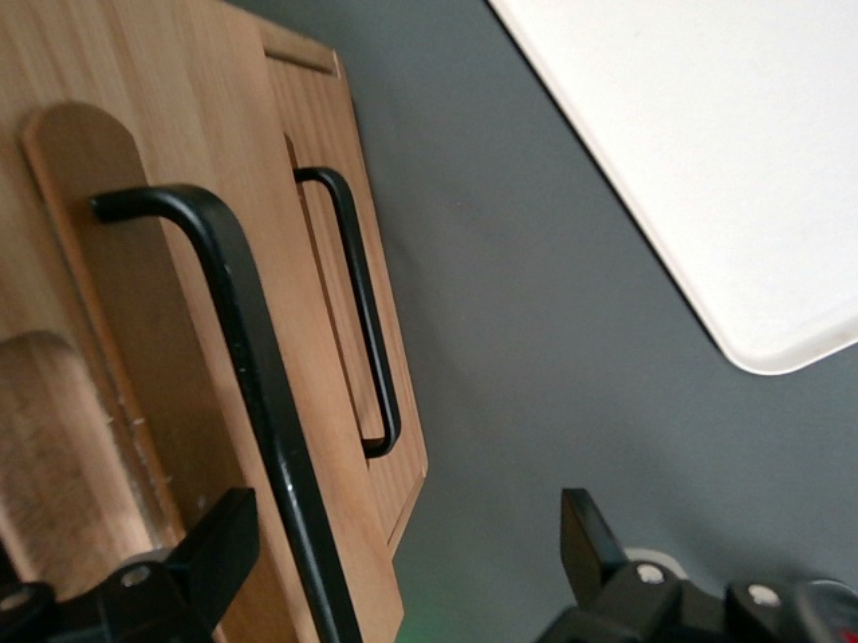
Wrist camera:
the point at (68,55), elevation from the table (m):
0.262
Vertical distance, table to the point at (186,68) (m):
0.215
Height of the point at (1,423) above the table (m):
0.307
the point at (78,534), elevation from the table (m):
0.303
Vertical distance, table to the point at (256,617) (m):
0.277
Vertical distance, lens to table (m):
0.382
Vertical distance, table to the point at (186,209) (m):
0.275
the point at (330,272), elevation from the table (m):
0.125
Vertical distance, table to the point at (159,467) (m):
0.285
